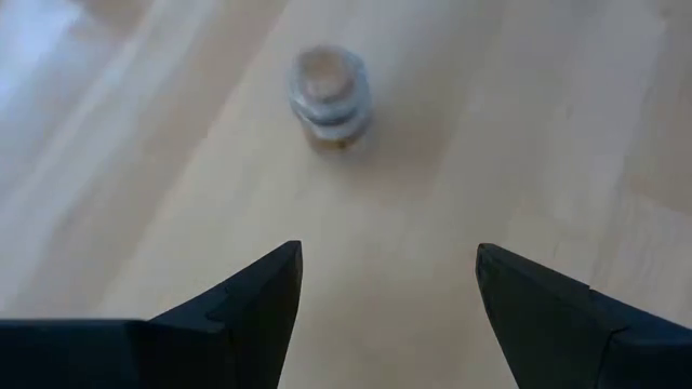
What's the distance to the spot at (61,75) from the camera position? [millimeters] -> 240 millimeters
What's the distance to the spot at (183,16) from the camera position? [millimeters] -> 245 millimeters
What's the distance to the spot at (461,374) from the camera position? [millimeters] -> 173 millimeters
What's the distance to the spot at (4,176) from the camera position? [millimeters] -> 222 millimeters
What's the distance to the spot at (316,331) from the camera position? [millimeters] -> 183 millimeters
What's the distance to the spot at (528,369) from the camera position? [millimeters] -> 79 millimeters
